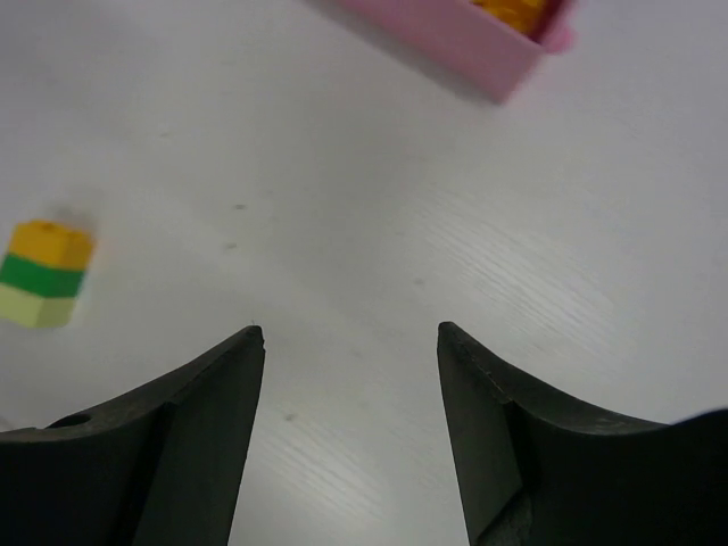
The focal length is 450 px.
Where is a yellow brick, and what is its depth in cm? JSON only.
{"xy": [49, 243], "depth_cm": 26.8}
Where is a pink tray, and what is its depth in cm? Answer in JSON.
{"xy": [453, 31], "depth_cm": 26.2}
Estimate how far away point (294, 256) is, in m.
0.30
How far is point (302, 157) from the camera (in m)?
0.30
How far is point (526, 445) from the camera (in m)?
0.07
